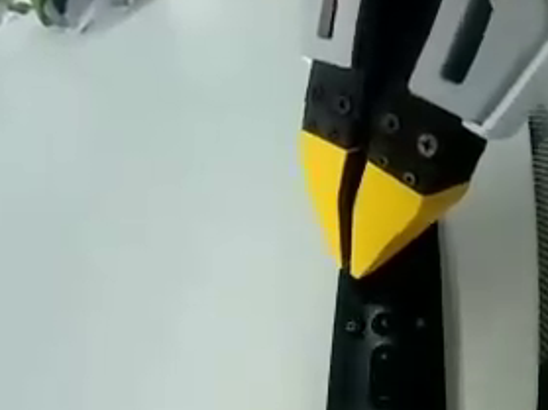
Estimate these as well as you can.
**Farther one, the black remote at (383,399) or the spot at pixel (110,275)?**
The spot at pixel (110,275) is further.

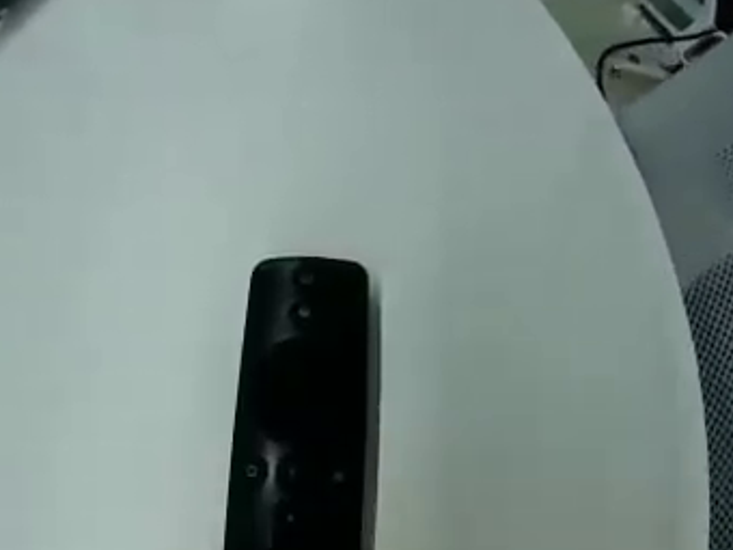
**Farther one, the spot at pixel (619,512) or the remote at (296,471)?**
The spot at pixel (619,512) is further.

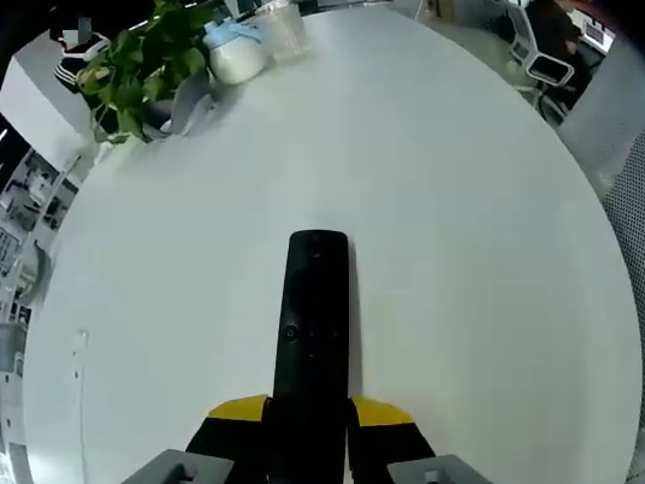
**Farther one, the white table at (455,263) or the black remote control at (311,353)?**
The white table is further.

